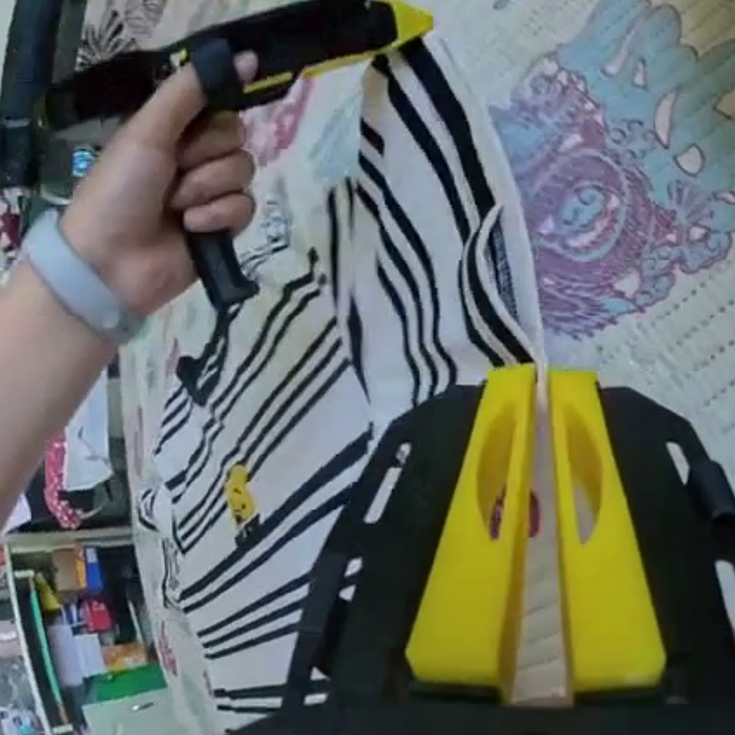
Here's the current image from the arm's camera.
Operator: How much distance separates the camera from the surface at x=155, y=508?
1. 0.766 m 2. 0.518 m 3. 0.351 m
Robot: 1
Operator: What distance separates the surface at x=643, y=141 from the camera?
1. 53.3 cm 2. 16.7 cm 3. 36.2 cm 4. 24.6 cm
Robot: 2
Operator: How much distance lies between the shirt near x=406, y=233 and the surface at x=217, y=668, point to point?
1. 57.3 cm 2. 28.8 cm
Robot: 1
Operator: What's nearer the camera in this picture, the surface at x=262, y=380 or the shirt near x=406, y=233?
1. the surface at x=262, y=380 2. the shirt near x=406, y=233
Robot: 2
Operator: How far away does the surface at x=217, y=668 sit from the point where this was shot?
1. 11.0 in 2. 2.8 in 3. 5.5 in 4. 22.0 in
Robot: 4
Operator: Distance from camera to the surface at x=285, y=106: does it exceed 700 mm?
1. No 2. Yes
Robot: 1
